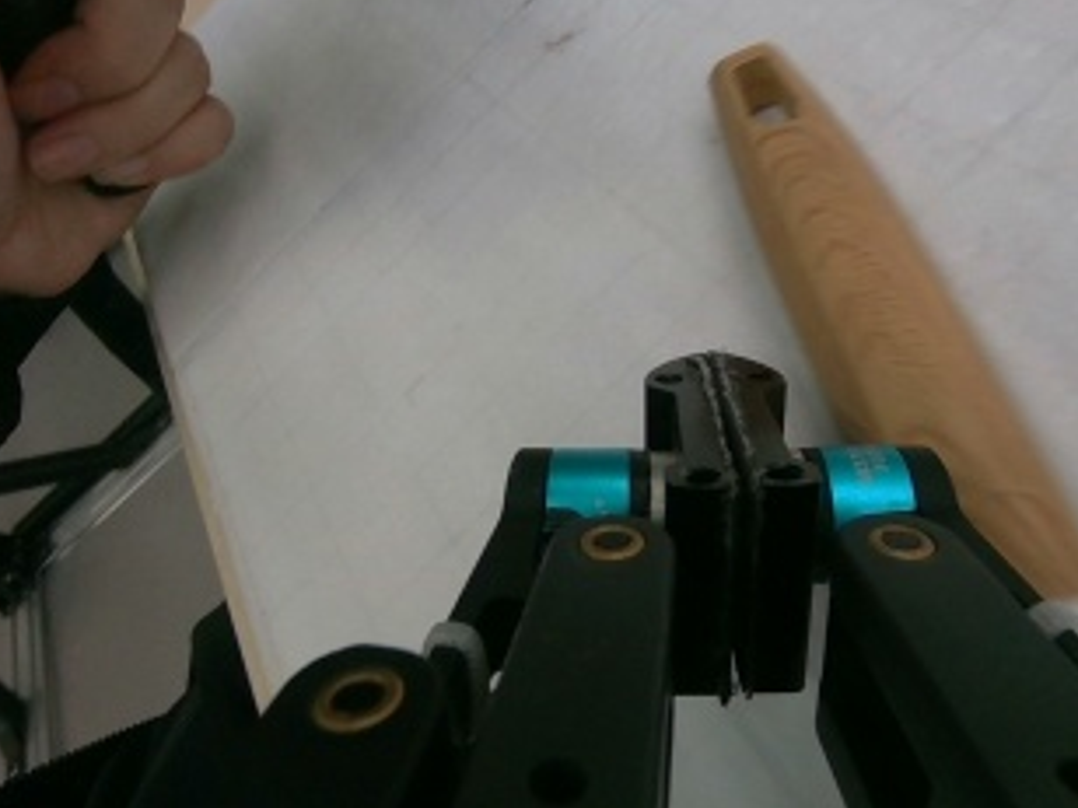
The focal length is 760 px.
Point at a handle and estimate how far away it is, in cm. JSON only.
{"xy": [887, 306], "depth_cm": 11.7}
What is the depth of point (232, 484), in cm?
18.9
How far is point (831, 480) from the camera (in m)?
0.08
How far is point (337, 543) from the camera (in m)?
0.16
